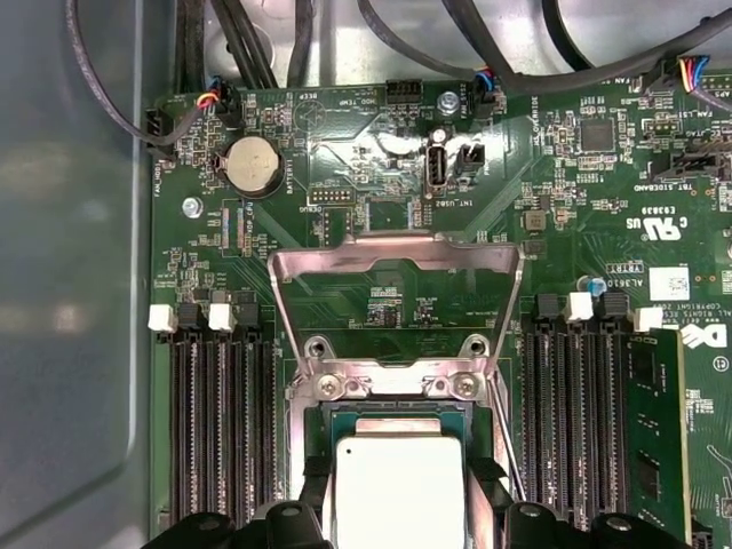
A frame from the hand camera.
Along the viewing direction, how far away is the point at (120, 215)? Report lengths in centimeters.
Answer:
15.5
the depth at the point at (38, 515)? Report lengths in centimeters.
Answer:
11.7
distance camera the point at (239, 216)
Report lengths in centimeters.
Answer:
16.6
Camera-to-point at (662, 153) range? Report lengths in centimeters.
Answer:
15.7
Is the point at (540, 478) or is the point at (660, 350) the farther one from the camera?
Answer:
point at (540, 478)
How far is the point at (432, 235) from where the picture was taken? Report lengths in centimeters.
Answer:
15.7
Between the point at (662, 153) and the point at (120, 215), what's the distance? Report lengths in centimeters.
Answer:
19.0
I need the actual distance from the point at (660, 350) to the point at (432, 235), not the on-screen one. Report lengths in centimeters.
Answer:
7.7
